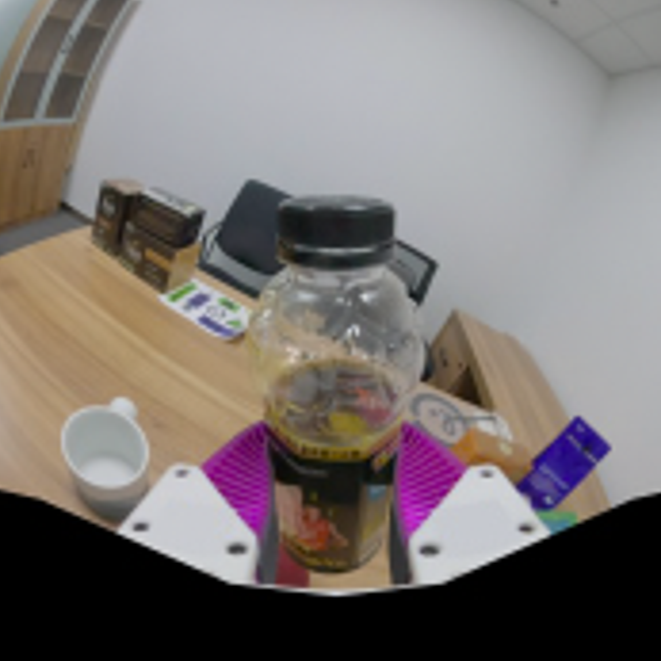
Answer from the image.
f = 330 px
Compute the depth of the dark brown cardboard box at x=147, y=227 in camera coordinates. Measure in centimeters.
55.1 centimeters
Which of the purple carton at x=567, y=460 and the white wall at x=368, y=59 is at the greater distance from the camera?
The white wall
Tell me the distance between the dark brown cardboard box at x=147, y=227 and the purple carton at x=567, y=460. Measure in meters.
0.941 meters
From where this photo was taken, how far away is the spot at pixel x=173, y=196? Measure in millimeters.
565 millimeters
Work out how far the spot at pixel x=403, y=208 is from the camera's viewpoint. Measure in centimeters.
161.4 centimeters
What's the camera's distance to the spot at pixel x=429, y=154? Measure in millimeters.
1481 millimeters
